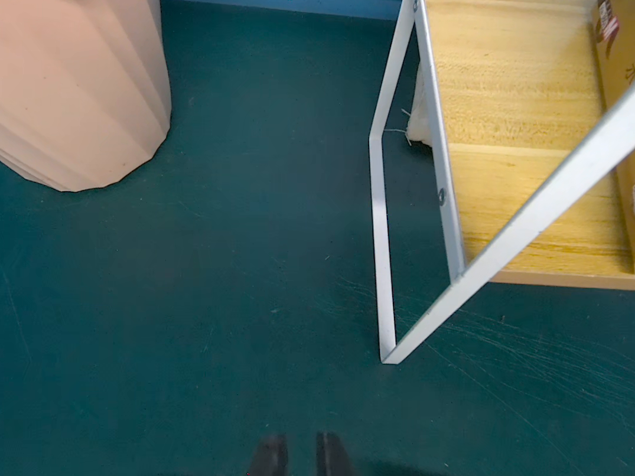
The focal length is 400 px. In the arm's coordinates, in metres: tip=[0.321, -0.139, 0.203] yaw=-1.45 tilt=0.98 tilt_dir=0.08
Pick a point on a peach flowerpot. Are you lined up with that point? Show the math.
Peach flowerpot: pixel (36, 65)
Spot straight below the gripper: (284, 439)
Offset right in the picture: about -0.144 m
Offset up in the picture: about 0.171 m
Picture right, in the arm's axes = (cos(yaw), sin(yaw)) = (cos(-1.45), sin(-1.45)) = (0.121, -0.993)
Picture up, in the arm's axes = (-sin(yaw), cos(yaw)) = (0.993, 0.121)
Move = offset right * picture right + offset up * picture up = -0.144 * (0.121, -0.993) + 0.171 * (0.993, 0.121) = (0.152, 0.164) m
New position = tip + move = (0.321, -0.139) + (0.152, 0.164) = (0.473, 0.025) m
Distance to move = sqrt(0.152^2 + 0.164^2) = 0.224 m
Lined up (within 0.02 m)? 0.224 >= 0.02, so no
